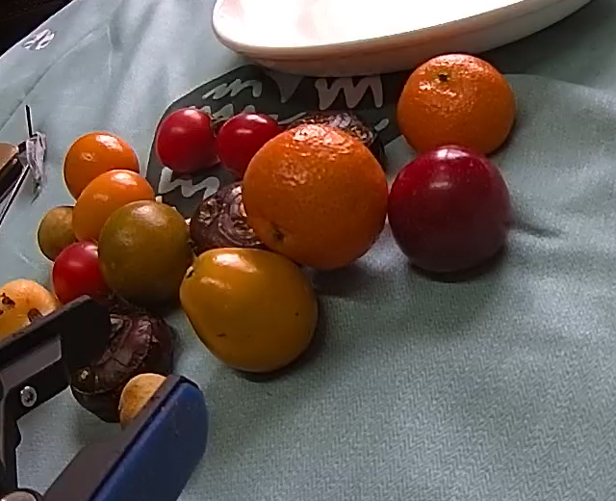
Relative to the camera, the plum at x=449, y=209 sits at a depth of 169 mm.
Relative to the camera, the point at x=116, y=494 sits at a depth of 83 mm.
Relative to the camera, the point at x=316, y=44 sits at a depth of 250 mm.
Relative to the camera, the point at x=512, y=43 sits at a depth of 254 mm.
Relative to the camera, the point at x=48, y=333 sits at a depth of 148 mm.
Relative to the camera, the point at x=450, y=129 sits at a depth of 205 mm.
